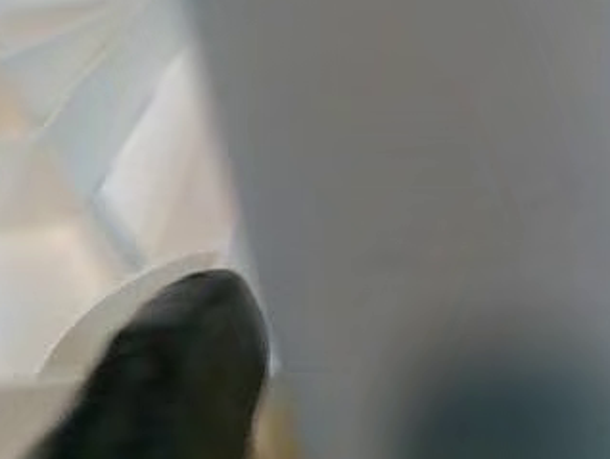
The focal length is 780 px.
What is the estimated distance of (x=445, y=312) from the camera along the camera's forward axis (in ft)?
0.191

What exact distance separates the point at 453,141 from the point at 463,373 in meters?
0.019

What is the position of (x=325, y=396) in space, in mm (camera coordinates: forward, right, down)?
(66, 2, 14)

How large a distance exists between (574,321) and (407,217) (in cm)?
1.5

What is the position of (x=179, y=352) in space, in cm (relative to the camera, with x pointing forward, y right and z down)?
(7.2, -1.1, 1.1)

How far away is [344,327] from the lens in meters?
0.062

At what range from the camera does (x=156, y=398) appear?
6.7 centimetres

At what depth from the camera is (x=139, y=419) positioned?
2.60 inches

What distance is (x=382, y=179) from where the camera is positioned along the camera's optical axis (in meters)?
0.055

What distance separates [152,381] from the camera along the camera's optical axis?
6.9 cm

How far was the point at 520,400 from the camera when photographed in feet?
0.200

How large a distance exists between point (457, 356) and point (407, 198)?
1.3 cm

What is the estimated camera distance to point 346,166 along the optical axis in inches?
2.20

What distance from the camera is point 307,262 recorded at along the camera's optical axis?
2.38 inches

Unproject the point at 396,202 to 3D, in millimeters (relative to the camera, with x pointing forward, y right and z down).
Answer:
(56, 7, -2)
